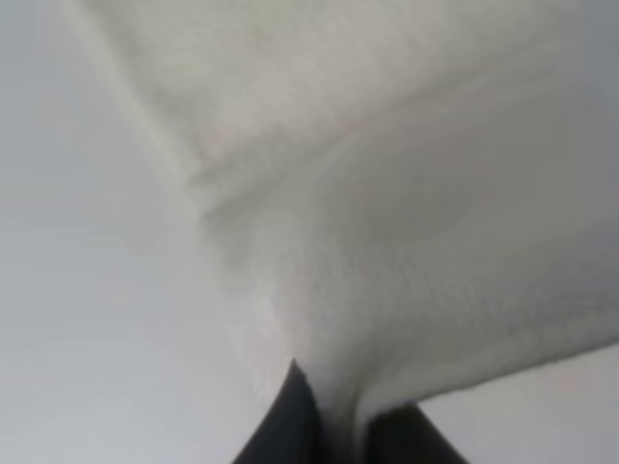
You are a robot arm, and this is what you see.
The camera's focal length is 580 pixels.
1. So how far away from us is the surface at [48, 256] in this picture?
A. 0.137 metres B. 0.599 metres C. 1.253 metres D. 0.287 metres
D
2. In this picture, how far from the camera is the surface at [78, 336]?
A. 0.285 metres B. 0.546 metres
A
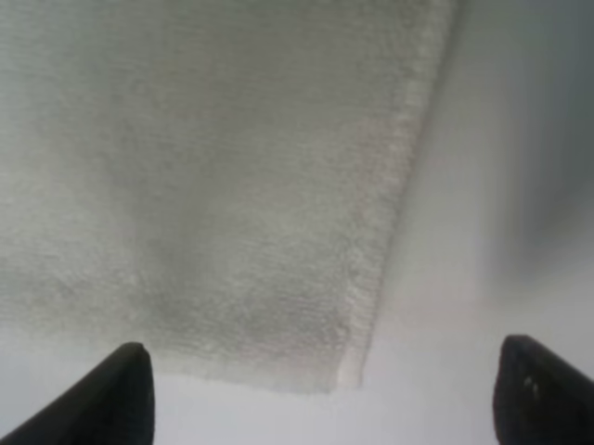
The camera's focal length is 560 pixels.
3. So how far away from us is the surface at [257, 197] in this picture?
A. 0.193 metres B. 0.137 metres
B
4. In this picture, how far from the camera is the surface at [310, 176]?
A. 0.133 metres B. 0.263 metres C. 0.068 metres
A
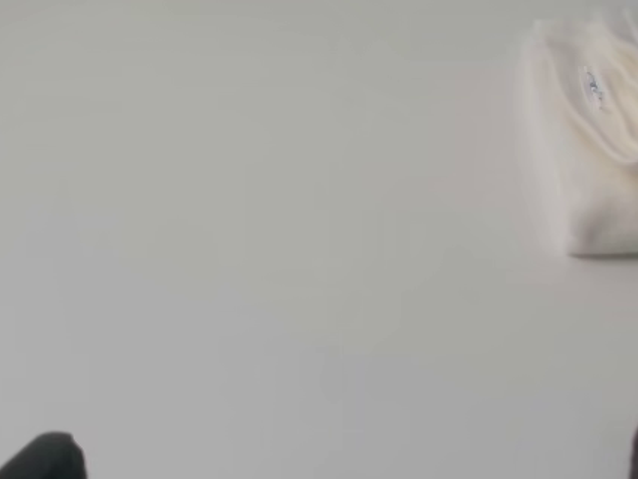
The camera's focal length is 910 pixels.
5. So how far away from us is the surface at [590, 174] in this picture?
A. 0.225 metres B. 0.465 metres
B
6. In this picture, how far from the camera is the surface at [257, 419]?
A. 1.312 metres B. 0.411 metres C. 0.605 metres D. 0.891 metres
B
